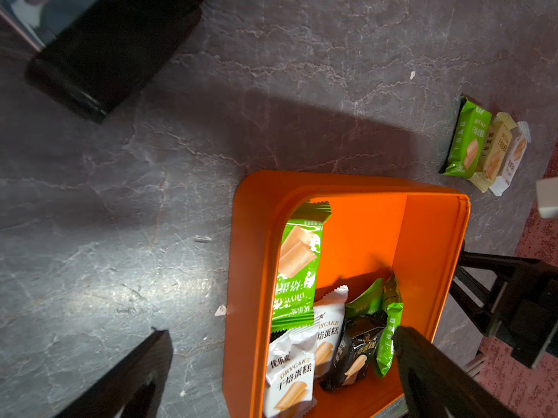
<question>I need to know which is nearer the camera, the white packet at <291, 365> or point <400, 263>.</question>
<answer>The white packet at <291, 365>.</answer>
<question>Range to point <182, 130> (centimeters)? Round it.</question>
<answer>Approx. 13 cm.</answer>
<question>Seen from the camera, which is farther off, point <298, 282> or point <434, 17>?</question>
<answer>Point <434, 17>.</answer>
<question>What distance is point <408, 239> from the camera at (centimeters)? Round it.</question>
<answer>Approx. 24 cm.</answer>
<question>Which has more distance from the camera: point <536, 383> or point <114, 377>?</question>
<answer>Point <536, 383>.</answer>
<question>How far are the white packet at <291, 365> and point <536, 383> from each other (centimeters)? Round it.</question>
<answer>Approx. 66 cm.</answer>
